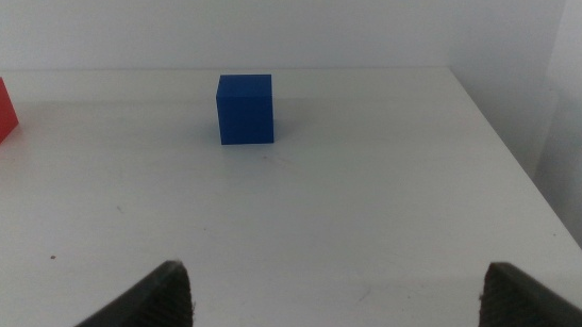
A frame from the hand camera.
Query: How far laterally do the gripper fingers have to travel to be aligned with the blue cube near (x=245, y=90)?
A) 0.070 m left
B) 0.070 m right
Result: A)
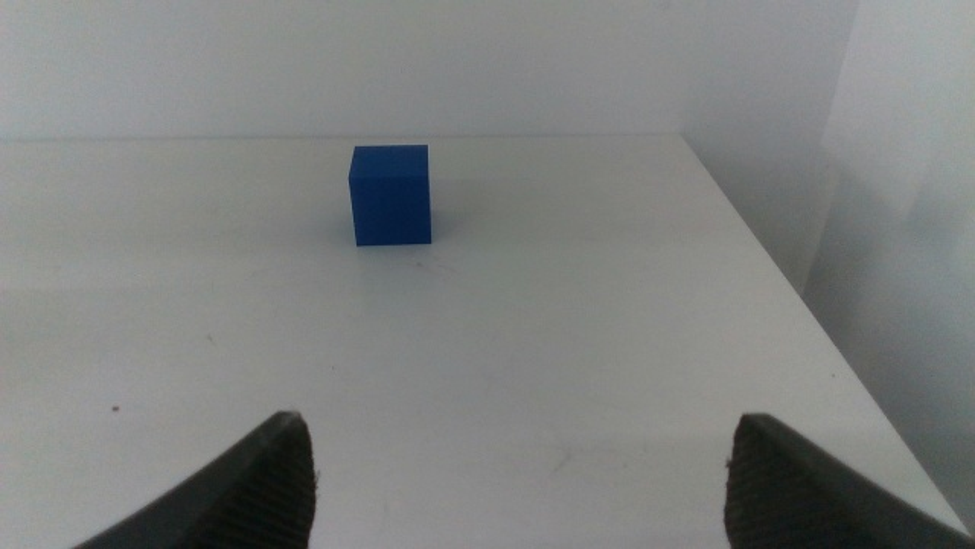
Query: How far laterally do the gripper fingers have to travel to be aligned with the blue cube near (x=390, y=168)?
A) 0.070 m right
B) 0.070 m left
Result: B)
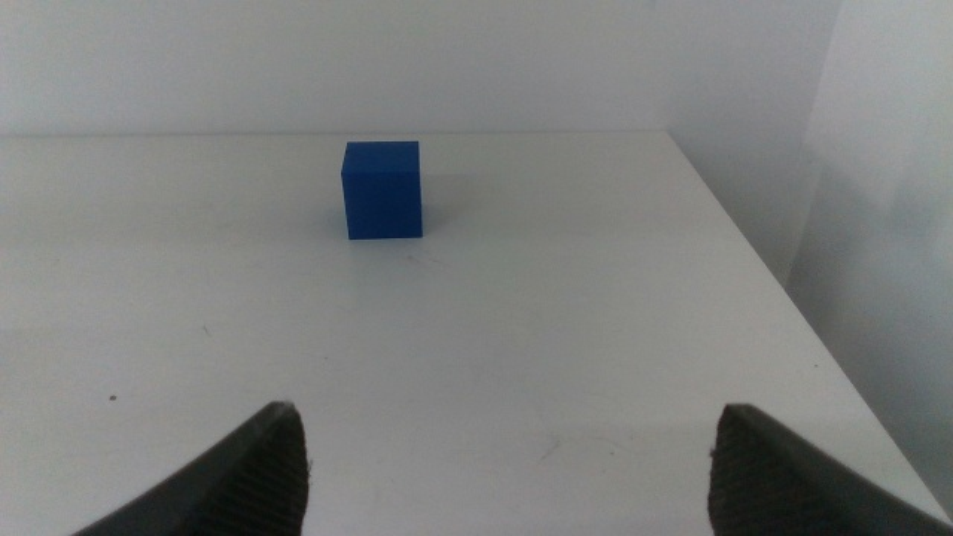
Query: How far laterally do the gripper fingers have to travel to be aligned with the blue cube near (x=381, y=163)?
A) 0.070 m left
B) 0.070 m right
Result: A)
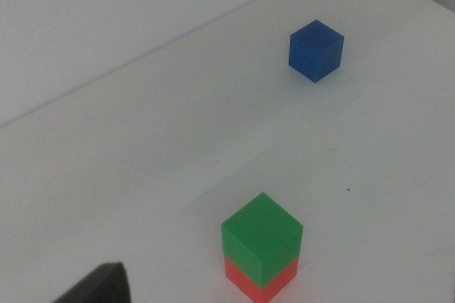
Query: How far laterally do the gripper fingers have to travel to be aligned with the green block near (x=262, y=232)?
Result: 0.018 m left
